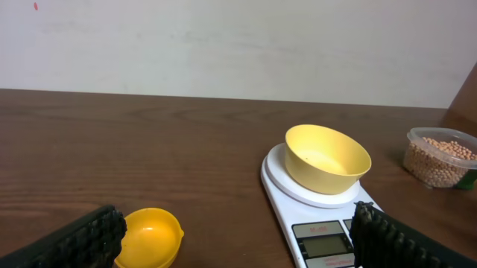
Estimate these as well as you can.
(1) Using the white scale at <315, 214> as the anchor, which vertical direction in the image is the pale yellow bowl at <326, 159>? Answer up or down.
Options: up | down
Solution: up
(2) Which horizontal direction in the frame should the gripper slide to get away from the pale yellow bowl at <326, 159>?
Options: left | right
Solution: left
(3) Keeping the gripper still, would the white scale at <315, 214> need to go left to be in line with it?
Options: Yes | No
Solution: Yes
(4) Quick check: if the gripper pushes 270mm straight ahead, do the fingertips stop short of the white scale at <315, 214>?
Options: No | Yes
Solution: No
